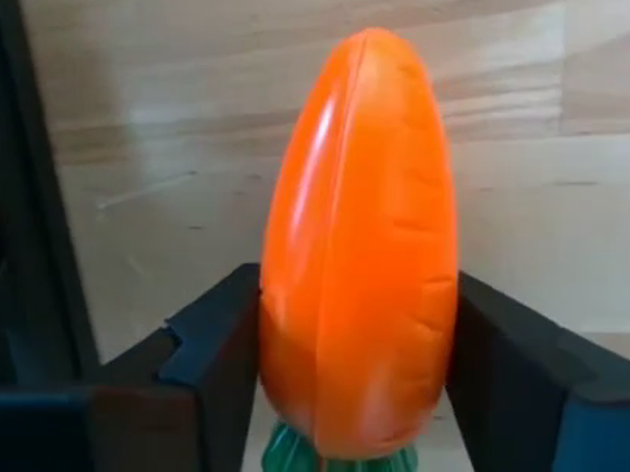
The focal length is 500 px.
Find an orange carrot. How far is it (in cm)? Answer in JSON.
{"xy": [359, 239], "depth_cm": 7.8}
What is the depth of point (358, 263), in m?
0.078
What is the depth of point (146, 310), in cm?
13.5
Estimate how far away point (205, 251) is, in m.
0.124
